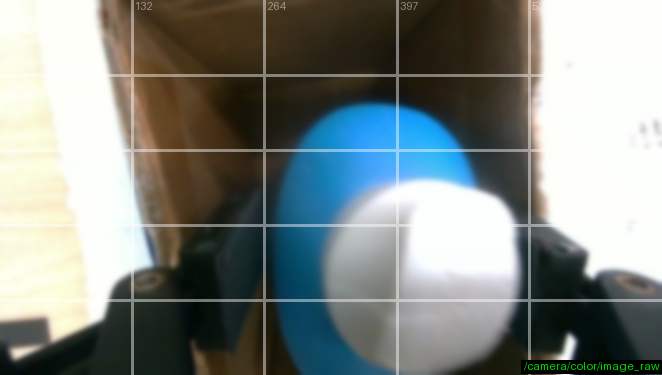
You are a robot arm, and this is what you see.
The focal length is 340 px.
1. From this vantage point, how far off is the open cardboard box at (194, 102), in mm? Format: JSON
{"answer_mm": 132}
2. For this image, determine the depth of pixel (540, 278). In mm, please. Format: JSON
{"answer_mm": 71}
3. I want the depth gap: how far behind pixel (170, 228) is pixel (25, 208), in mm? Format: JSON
{"answer_mm": 158}
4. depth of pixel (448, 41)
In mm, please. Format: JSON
{"answer_mm": 140}
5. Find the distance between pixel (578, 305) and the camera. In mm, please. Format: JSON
{"answer_mm": 69}
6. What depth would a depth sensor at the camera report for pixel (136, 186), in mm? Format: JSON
{"answer_mm": 91}
